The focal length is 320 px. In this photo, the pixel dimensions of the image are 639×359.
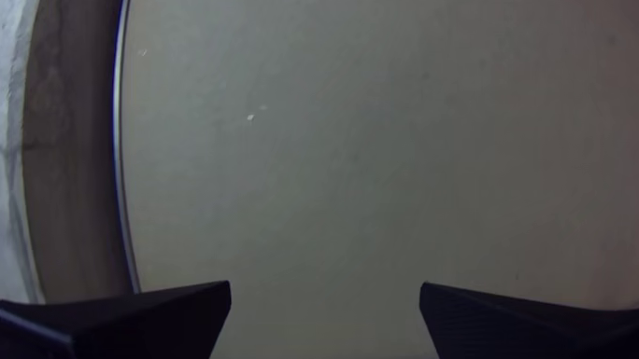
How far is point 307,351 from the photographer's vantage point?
0.538 m

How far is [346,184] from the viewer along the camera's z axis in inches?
20.32

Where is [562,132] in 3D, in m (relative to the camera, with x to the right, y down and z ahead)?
(0.463, -0.101, 0.487)

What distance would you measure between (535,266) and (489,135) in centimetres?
27.0

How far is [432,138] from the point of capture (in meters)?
0.506

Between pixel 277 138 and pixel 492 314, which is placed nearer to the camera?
pixel 492 314

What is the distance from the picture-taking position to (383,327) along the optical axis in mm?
528

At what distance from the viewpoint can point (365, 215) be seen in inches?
20.38

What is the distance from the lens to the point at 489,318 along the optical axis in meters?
0.063

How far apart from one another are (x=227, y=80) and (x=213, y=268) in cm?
32.6

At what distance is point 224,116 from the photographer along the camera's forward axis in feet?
1.696

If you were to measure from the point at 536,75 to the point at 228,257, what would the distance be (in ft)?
2.159

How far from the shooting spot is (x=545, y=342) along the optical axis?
44mm

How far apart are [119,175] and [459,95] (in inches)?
24.57

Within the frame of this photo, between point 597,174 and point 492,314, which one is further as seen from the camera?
point 597,174

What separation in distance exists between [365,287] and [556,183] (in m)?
0.415

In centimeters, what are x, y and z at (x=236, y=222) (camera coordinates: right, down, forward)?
(-13.9, 7.1, 52.8)

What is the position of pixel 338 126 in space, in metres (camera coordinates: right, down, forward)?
(0.030, -0.085, 0.511)

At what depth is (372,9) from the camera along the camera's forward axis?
49.7cm

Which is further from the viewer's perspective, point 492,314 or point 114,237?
point 114,237

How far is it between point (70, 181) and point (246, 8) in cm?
43.0
